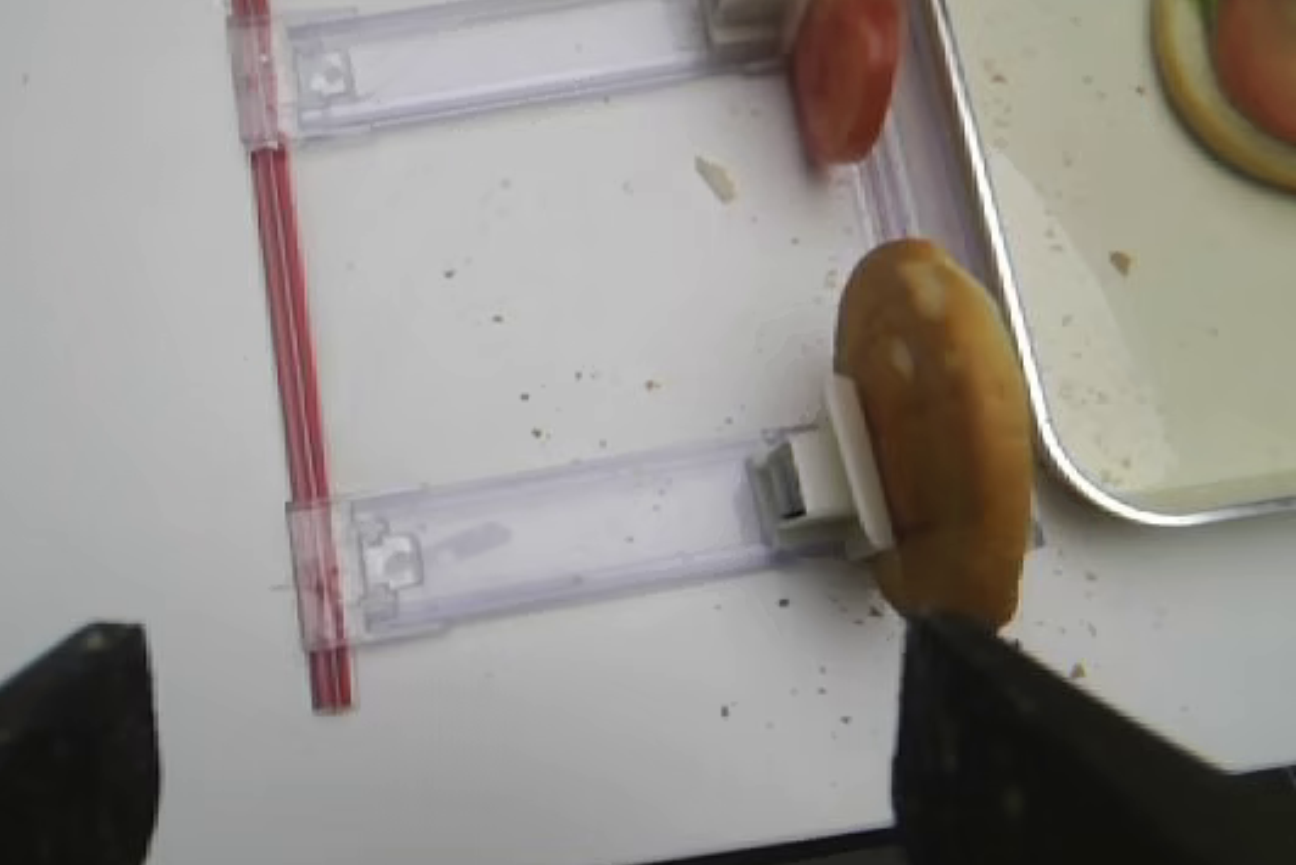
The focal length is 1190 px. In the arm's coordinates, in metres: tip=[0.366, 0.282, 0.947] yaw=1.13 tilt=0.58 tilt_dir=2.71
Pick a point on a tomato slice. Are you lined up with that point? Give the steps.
Tomato slice: at (1255, 25)
Where the gripper would land: (522, 682)
Offset right in the image ≈ 0.189 m
Offset up in the image ≈ 0.163 m
Image right, in the arm's axes = (cos(yaw), sin(yaw)) = (cos(1.13), sin(1.13)) = (0.427, 0.904)
Image up, in the arm's axes = (-sin(yaw), cos(yaw)) = (-0.904, 0.427)
Move = offset right × image right + offset up × image up = 0.189 × (0.427, 0.904) + 0.163 × (-0.904, 0.427) = (-0.067, 0.240) m
Goal = tip + move = (0.366, 0.282) + (-0.067, 0.240) = (0.299, 0.522) m
Distance to move = √((-0.067)² + 0.240²) = 0.249 m
Lined up (within 0.02 m)? 0.249 ≥ 0.02, so no
